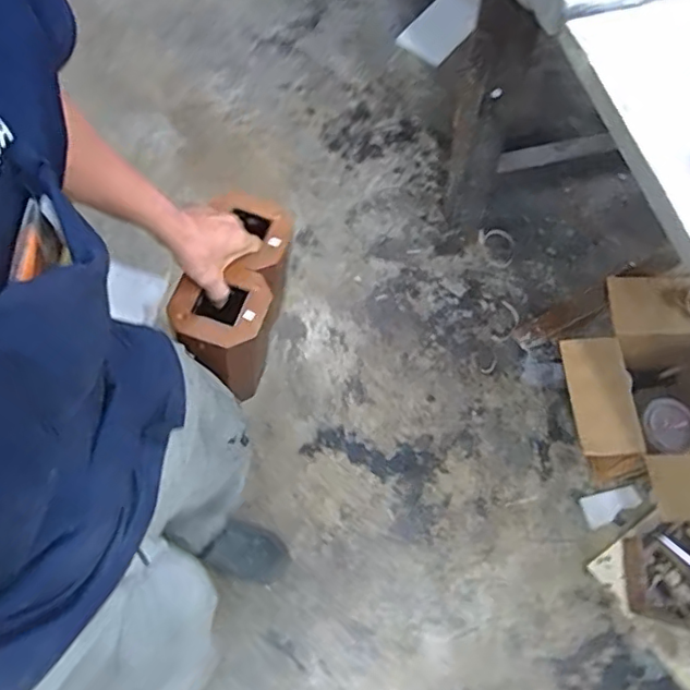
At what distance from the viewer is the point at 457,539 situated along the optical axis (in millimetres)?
1263

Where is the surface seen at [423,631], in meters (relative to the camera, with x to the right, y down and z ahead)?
(0.153, 0.555, 1.194)

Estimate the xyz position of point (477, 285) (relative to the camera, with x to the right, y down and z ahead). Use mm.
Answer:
(326, -146, 1507)

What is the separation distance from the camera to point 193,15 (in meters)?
1.936

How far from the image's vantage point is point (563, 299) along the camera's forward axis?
4.928 ft

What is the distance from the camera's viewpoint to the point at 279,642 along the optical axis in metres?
1.175

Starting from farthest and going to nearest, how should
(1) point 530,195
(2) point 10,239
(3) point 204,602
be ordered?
(1) point 530,195 > (3) point 204,602 > (2) point 10,239

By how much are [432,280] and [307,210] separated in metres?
0.355

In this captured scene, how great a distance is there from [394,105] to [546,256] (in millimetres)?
622

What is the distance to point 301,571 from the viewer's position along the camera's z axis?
48.50 inches

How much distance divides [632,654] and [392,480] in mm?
576

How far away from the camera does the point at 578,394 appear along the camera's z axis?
1170 mm

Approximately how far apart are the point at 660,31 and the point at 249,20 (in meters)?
1.436

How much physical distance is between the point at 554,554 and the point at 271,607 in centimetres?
58.1

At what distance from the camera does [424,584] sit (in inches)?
48.16

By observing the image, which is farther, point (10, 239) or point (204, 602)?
point (204, 602)

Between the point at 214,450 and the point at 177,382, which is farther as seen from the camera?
the point at 214,450

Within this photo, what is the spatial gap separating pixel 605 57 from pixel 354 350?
805mm

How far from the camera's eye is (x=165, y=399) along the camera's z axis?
19.87 inches

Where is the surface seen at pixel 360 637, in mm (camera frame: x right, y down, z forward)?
(31, 559, 1187)

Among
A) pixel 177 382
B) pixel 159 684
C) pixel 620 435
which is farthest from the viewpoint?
pixel 620 435

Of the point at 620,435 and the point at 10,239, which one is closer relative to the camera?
the point at 10,239

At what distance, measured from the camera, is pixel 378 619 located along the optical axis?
1199mm
